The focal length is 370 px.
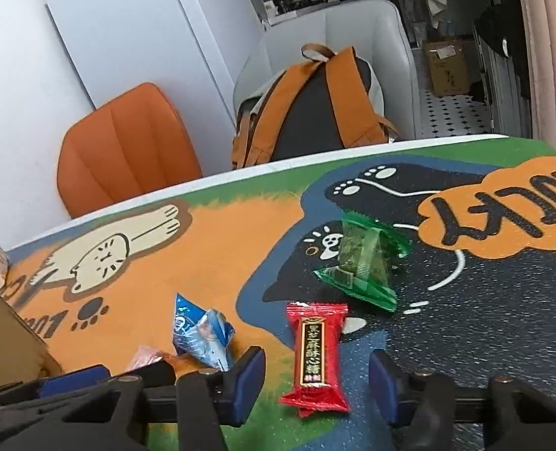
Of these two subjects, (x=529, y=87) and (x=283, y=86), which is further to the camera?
(x=529, y=87)

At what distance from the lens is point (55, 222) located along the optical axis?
103.2cm

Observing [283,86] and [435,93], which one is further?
[435,93]

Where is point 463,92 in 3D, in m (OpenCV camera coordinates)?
(1.315, -1.016, 2.340)

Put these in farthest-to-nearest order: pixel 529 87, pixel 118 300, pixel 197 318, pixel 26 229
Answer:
1. pixel 529 87
2. pixel 26 229
3. pixel 118 300
4. pixel 197 318

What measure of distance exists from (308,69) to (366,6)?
191mm

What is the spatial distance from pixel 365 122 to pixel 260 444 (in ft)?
1.823

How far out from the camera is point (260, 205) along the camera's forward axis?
0.373 m

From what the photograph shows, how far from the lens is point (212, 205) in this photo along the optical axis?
1.380 feet

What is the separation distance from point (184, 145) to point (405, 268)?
909 millimetres

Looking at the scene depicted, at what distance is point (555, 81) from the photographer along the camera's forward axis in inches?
40.22

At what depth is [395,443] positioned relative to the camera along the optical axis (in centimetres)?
13.9

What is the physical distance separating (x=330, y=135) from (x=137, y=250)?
0.392 metres

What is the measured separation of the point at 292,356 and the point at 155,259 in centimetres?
21.8

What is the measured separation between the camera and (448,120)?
205.0cm

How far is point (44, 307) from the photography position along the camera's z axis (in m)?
0.397

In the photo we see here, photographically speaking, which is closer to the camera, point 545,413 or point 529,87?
point 545,413

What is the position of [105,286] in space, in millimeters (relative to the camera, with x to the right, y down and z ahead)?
(-191, 61, 370)

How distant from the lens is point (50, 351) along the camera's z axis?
1.014 feet

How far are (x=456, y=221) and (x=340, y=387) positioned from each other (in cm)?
15.2

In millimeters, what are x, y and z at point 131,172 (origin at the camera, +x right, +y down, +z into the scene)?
(-469, -178, 1117)

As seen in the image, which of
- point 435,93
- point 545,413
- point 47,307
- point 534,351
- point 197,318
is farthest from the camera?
point 435,93

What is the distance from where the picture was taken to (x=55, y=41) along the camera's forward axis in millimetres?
1029
